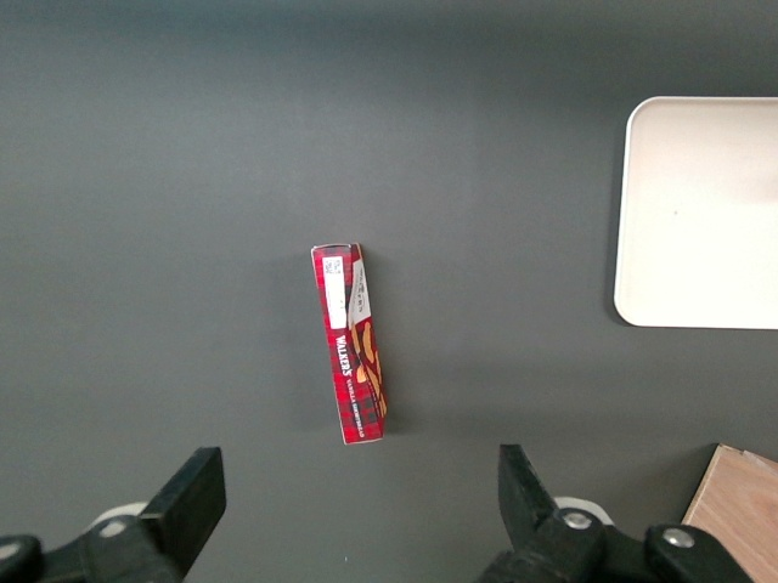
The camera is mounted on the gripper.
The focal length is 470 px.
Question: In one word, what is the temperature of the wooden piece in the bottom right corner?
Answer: Unknown

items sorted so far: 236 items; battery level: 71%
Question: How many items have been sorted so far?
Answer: So far, 236 items have been sorted.

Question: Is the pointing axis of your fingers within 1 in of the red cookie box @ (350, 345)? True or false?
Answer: false

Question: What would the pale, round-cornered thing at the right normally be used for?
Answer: It looks like a tray, normally used for holding or carrying things.

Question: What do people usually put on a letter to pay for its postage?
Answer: A stamp

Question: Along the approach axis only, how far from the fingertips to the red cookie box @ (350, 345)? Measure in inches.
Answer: 14

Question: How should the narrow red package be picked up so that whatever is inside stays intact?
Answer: Grip it gently across its narrow sides without squeezing hard, since the contents could break.

